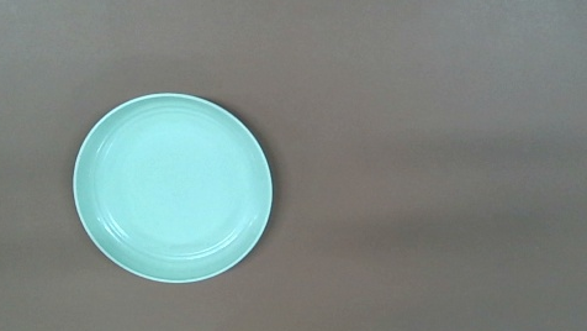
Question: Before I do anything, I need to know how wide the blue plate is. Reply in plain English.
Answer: Roughly 19.9 cm.

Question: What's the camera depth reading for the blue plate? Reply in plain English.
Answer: 49.9 cm or so.

